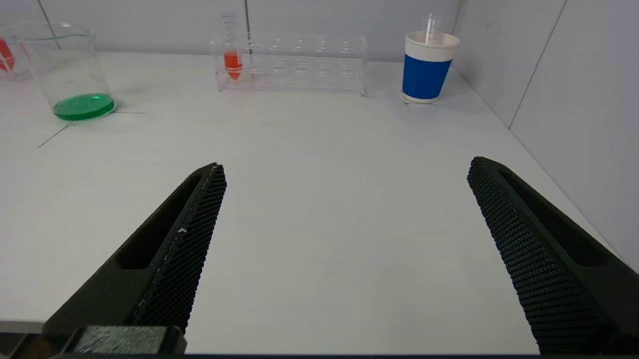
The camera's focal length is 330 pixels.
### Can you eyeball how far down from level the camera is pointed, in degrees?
38°

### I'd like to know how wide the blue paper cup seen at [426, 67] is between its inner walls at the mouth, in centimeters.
6.5 cm

